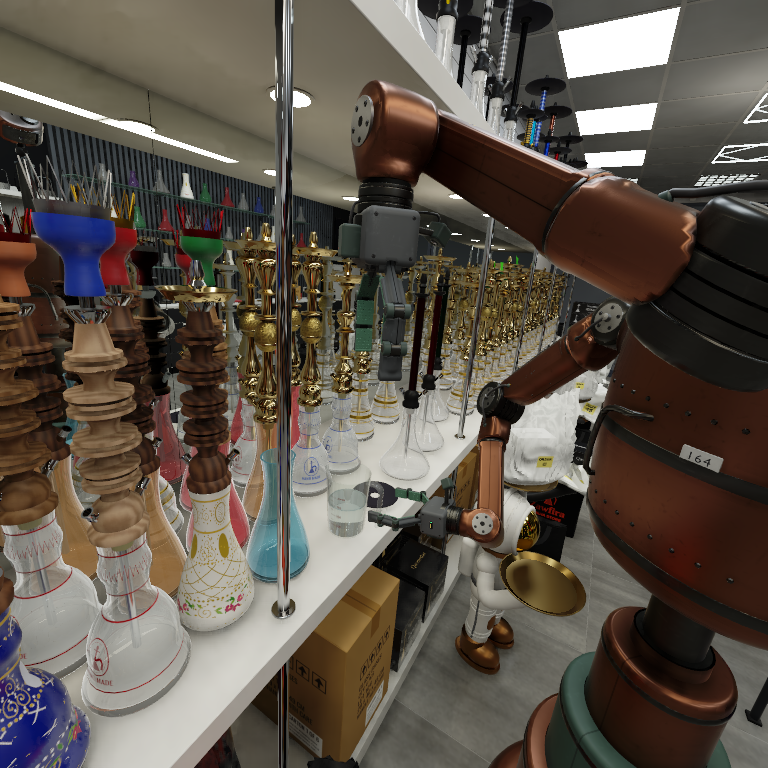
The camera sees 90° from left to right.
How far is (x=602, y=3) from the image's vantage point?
6.407 ft

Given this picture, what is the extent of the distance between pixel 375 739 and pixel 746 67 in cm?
408.5

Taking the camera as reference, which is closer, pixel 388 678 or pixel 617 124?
pixel 388 678

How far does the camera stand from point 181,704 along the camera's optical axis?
613 mm

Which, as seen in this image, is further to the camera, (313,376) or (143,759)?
(313,376)

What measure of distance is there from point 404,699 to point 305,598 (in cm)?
92.2

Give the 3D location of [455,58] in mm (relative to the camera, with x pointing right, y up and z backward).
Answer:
(389, 1769, -2068)

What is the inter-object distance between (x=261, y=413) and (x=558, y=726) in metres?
0.97

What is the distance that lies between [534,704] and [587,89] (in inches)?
148.73

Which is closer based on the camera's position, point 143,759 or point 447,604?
point 143,759

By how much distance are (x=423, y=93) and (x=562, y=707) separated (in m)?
1.32

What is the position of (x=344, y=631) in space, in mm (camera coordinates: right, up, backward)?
(-106, -663, -1019)

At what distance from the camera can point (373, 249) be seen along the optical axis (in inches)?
16.02

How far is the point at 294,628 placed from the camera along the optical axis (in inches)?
29.75

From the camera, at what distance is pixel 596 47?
90.91 inches

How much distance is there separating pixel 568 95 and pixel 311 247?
311.9 centimetres

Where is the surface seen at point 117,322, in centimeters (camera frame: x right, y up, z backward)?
(-45.1, 10.4, -64.4)

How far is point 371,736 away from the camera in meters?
1.25

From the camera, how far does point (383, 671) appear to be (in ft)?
4.13

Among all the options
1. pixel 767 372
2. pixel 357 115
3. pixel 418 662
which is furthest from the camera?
pixel 418 662

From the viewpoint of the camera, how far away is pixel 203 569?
2.350 feet

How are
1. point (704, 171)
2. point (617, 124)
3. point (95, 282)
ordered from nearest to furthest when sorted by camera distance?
1. point (95, 282)
2. point (617, 124)
3. point (704, 171)

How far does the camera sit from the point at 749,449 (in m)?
0.45
